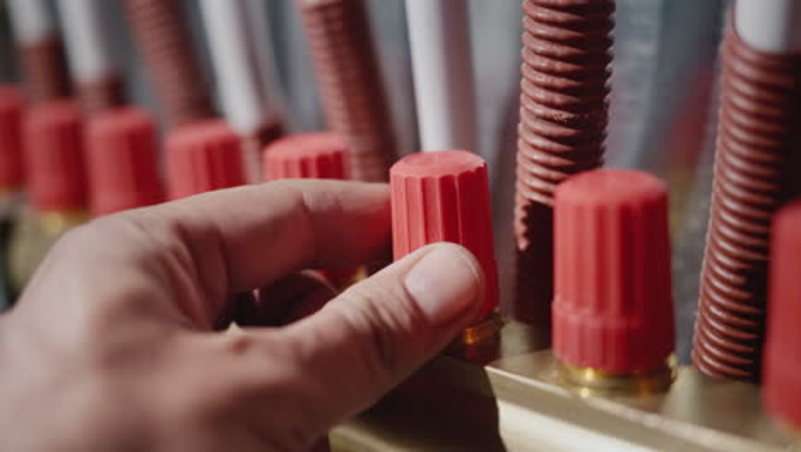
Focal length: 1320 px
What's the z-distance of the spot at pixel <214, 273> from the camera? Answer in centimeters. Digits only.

31.3

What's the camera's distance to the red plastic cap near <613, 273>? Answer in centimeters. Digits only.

27.2

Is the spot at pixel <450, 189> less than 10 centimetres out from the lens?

no

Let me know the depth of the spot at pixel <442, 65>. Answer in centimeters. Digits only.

31.5

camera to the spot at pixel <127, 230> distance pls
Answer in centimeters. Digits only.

29.1

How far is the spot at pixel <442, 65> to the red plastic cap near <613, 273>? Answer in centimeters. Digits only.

7.3

